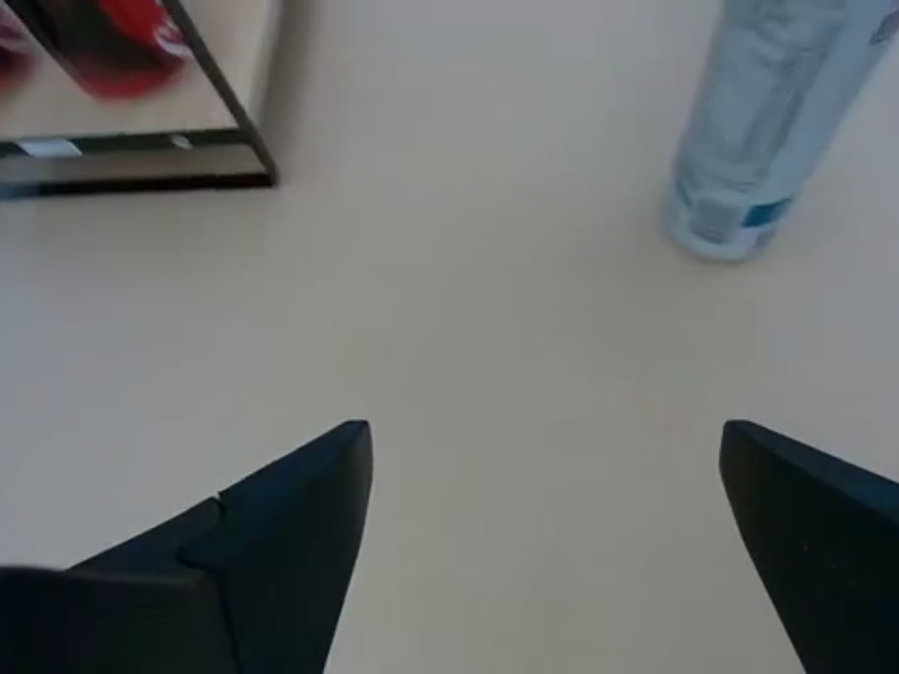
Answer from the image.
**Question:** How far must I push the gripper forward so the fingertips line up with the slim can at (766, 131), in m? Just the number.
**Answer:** 0.123

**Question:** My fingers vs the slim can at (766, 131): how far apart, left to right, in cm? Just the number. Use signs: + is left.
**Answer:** -8.4

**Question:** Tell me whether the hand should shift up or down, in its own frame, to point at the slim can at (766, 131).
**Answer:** up

